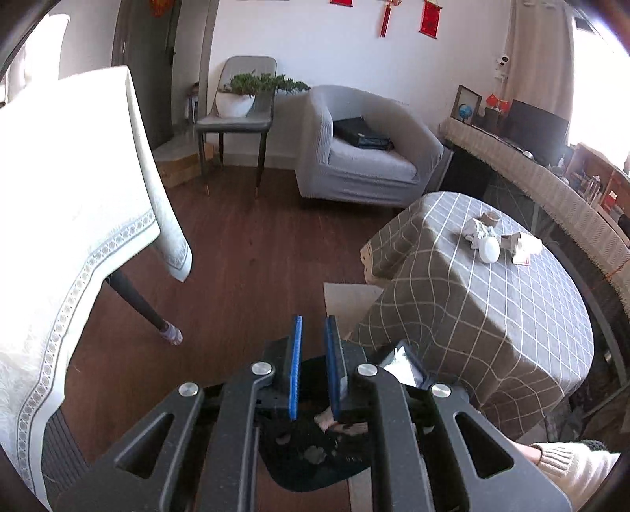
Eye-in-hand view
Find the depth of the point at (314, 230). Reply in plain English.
Roughly 117.0 centimeters.
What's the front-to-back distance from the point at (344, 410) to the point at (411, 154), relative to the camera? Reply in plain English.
Depth difference is 109.5 centimeters.
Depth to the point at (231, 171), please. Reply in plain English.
155.3 centimeters.
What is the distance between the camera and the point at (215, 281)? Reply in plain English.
Around 85.1 centimeters.
